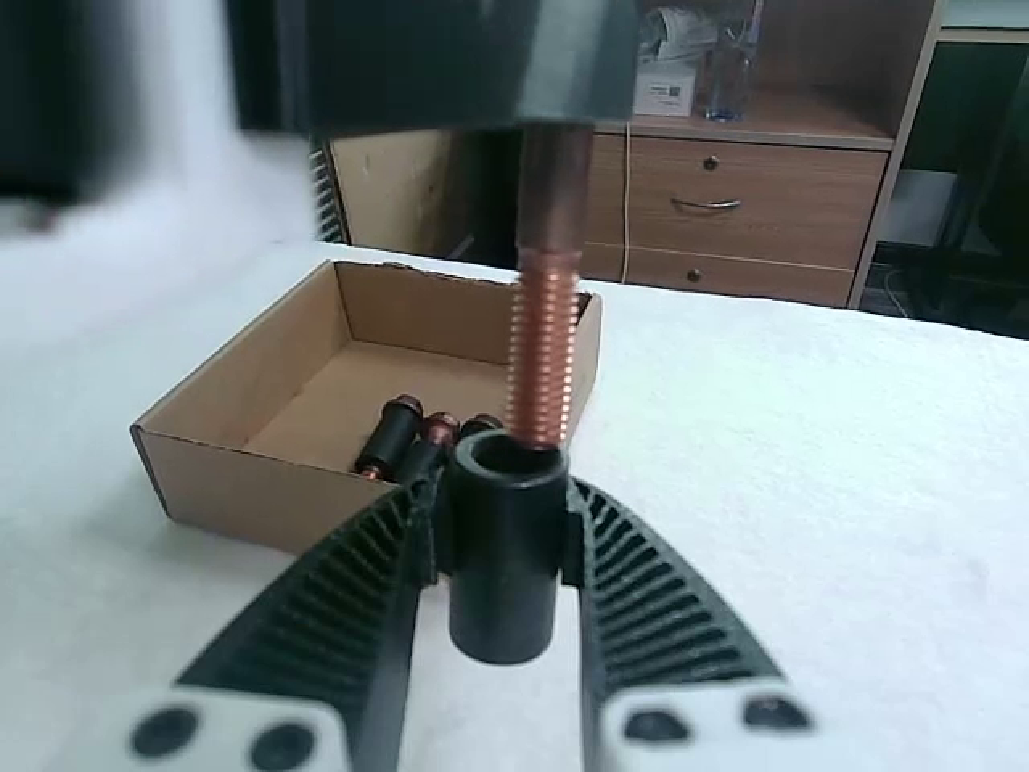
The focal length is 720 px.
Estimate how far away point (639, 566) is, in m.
0.109
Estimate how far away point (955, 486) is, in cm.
32.6
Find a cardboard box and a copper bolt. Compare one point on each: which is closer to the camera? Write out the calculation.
Cardboard box: at (380, 314), depth ≈ 39.8 cm
Copper bolt: at (555, 151), depth ≈ 10.5 cm
Depths: 10.5 < 39.8
Closer to the camera: copper bolt
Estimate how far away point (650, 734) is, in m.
0.075
